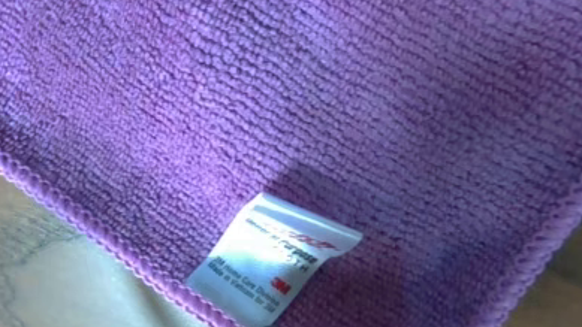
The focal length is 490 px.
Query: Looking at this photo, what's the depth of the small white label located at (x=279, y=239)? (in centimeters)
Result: 10 centimeters
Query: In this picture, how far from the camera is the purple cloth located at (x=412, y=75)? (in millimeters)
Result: 93 millimeters
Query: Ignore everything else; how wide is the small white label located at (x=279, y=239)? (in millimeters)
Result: 20 millimeters
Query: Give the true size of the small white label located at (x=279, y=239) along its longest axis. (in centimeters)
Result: 3 centimeters
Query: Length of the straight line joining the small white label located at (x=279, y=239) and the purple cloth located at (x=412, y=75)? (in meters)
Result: 0.04 meters
